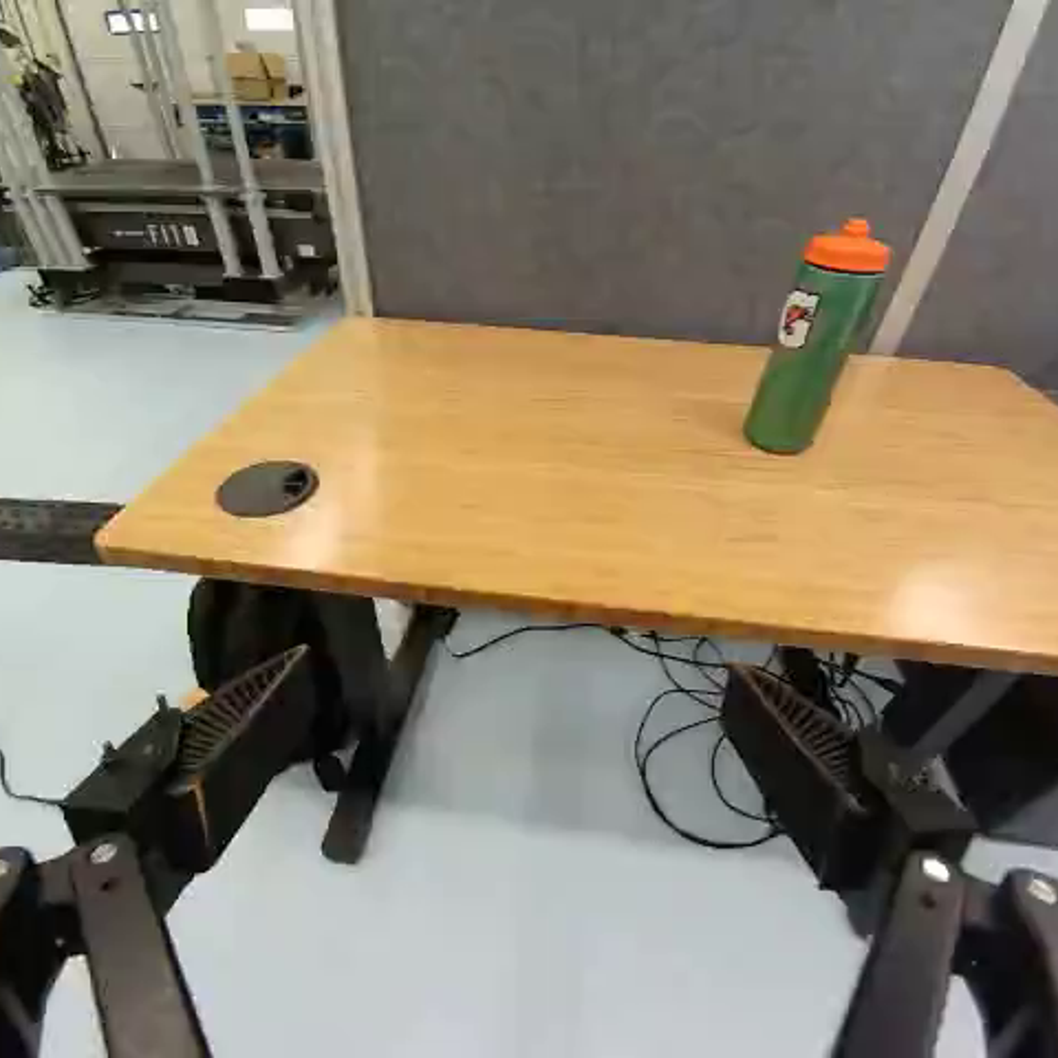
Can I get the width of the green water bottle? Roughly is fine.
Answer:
About 3 in across.
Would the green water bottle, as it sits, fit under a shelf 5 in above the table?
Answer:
no
